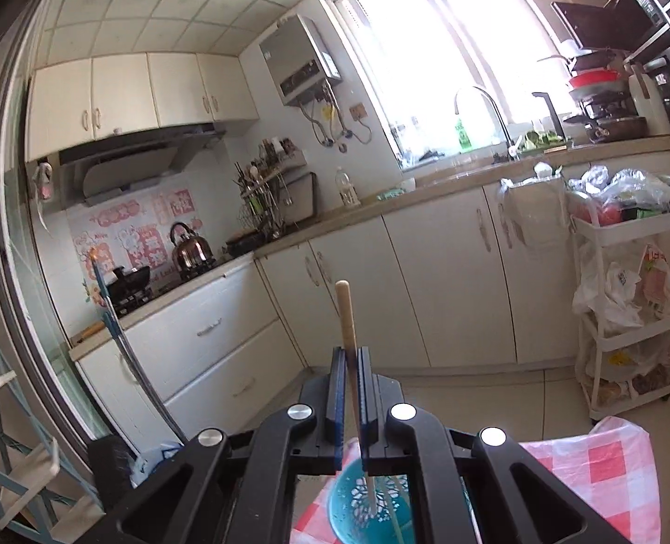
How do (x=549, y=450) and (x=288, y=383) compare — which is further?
(x=288, y=383)

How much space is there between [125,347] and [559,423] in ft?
4.507

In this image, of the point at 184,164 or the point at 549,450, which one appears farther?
the point at 184,164

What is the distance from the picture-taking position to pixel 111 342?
830 mm

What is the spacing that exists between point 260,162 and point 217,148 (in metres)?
0.461

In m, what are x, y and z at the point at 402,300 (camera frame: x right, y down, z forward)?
(0.263, 0.109, 1.088)

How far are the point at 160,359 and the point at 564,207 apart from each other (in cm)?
144.9

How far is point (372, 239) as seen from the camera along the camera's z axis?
1.060 meters

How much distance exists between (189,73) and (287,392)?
2078 millimetres

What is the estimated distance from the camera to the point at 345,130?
1495mm

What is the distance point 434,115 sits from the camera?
1.281 meters

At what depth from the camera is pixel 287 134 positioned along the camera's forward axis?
5.601 ft

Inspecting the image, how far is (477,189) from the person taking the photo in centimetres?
78.0

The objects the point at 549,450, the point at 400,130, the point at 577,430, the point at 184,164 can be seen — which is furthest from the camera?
the point at 184,164

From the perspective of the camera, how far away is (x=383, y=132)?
140.1 centimetres

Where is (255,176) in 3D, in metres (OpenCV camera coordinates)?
(-0.529, -0.635, 1.773)

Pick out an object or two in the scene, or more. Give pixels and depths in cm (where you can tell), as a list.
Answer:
- chopstick (346,315)
- teal cup (350,524): 19.6 cm

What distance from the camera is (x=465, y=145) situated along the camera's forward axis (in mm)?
1213
